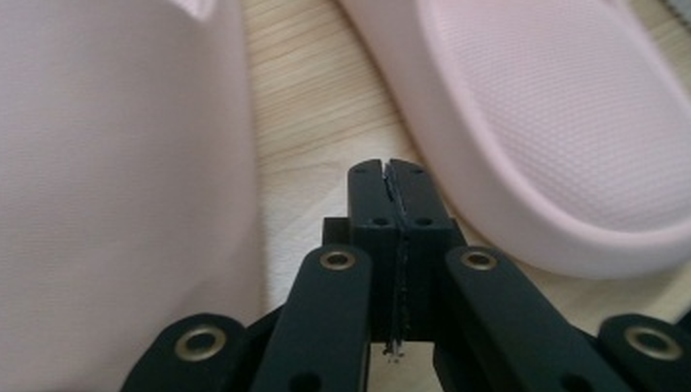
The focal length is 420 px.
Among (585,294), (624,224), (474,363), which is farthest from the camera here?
(585,294)

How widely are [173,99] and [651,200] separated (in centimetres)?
15.4

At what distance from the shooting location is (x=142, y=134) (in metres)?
0.143

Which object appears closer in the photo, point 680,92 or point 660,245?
point 660,245

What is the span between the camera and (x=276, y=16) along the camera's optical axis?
0.584 feet

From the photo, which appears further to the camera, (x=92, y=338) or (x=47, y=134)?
(x=47, y=134)

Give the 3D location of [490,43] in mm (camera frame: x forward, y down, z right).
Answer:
(136, -50, 47)

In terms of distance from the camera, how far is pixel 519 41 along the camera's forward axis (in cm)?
13.8

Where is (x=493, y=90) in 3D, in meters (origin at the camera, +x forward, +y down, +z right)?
(0.126, -0.032, 0.045)

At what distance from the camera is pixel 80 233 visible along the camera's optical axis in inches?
4.90

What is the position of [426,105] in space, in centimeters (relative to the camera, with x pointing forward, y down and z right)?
(13.8, -2.9, 2.6)

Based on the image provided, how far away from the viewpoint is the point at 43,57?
0.158 meters

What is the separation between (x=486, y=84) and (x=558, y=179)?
0.119 feet

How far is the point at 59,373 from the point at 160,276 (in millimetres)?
34

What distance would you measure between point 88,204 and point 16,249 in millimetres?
22

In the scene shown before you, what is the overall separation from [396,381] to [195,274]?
2.48 inches

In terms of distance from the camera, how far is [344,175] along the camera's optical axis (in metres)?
0.144

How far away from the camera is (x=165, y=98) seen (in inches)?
5.98

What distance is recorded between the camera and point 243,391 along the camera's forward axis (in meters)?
0.060

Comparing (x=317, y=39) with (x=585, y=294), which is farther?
(x=317, y=39)

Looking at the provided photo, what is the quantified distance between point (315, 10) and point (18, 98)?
115mm

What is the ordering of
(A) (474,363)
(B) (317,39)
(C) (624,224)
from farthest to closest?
(B) (317,39), (C) (624,224), (A) (474,363)

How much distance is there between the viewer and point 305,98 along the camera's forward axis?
15.8 cm
